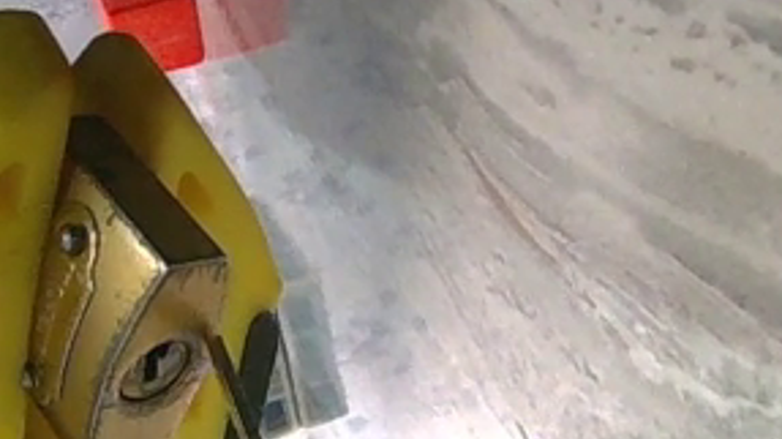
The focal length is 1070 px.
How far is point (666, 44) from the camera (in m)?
0.09
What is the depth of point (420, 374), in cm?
20.4
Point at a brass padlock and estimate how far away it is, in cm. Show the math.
Pixel: (123, 320)
Edges: (39, 288), (220, 326)
Size in pixels = sqrt((220 - 39)**2 + (326 - 288)**2) = 185 px
Real size ~ 1.9 cm
Depth = focal length * real size / size in pixels = 1070 * 1.9 / 185 = 11.0 cm
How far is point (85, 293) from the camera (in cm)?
10.4
